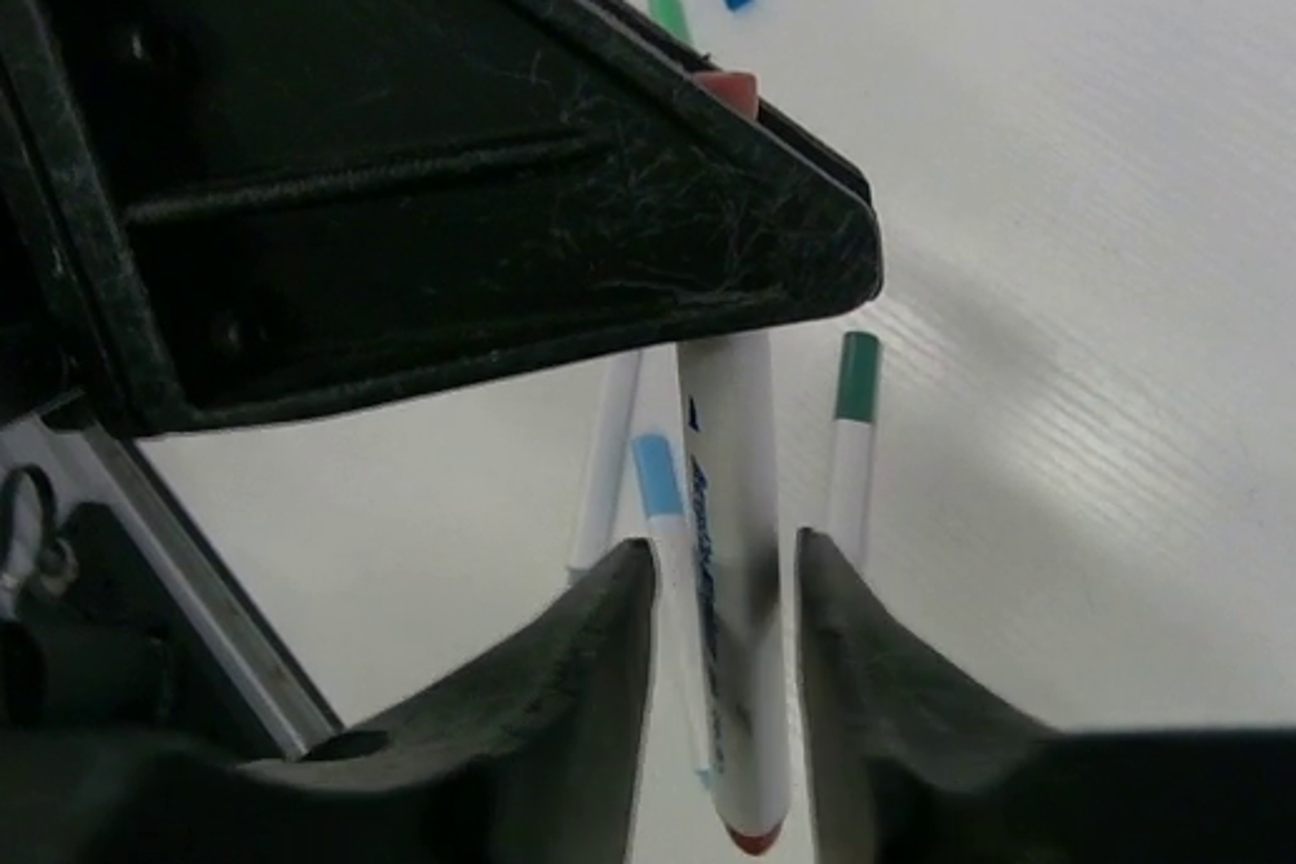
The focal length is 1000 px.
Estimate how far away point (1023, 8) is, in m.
0.331
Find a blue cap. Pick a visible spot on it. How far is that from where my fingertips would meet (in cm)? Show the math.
Where the fingertips would meet: at (723, 558), depth ≈ 14.9 cm
Blue cap: at (656, 465), depth ≈ 35.1 cm
Ahead = object depth - fingertip depth = 35.1 - 14.9 = 20.2 cm
Right of the fingertips ≈ -3.1 cm
Down from the fingertips ≈ -0.6 cm
Straight-line distance = √(ahead² + right² + down²) = √(20.2² + (-3.1)² + (-0.6)²) = 20.4 cm
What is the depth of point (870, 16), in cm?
35.4
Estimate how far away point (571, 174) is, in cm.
10.7
